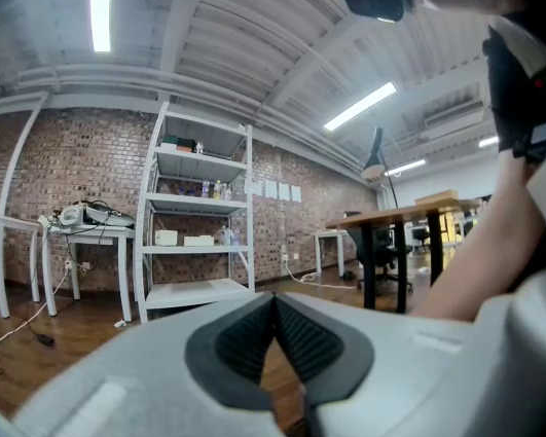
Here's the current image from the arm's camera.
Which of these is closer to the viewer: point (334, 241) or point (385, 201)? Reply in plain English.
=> Measured from the camera, the closer of point (334, 241) and point (385, 201) is point (334, 241).
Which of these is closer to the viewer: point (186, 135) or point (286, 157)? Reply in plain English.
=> Measured from the camera, the closer of point (186, 135) and point (286, 157) is point (186, 135).
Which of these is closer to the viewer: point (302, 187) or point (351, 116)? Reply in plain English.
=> Measured from the camera, the closer of point (302, 187) and point (351, 116) is point (351, 116).
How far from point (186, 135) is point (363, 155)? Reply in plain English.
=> The Euclidean distance from point (363, 155) to point (186, 135) measures 14.4 feet.
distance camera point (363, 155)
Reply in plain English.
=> The distance from the camera to point (363, 155) is 12.9 feet.
